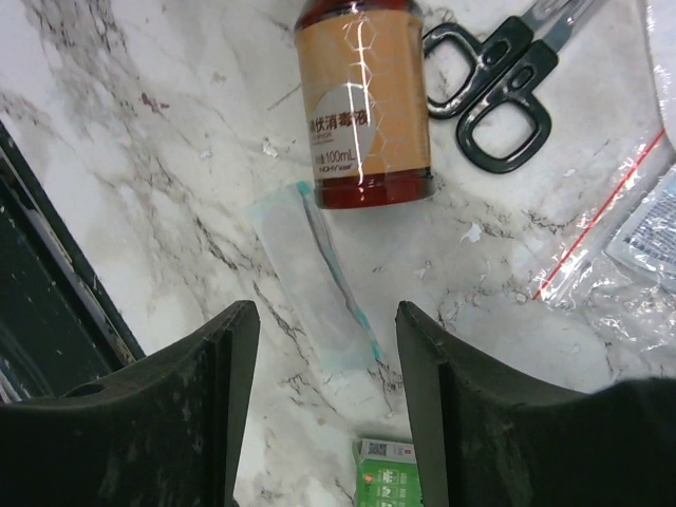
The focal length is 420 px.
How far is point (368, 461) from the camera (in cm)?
19.0
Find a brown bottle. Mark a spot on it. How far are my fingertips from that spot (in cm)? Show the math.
Where the fingertips would meet: at (324, 310), depth ≈ 14.9 cm
Brown bottle: at (360, 47), depth ≈ 12.7 cm
Ahead = object depth − fingertip depth = 12.7 − 14.9 = -2.2 cm
Right of the fingertips ≈ 1.2 cm
Down from the fingertips ≈ -8.4 cm
Total distance = √(ahead² + right² + down²) = √((-2.2)² + 1.2² + (-8.4)²) = 8.8 cm
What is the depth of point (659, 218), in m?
0.159
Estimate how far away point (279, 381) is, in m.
0.208
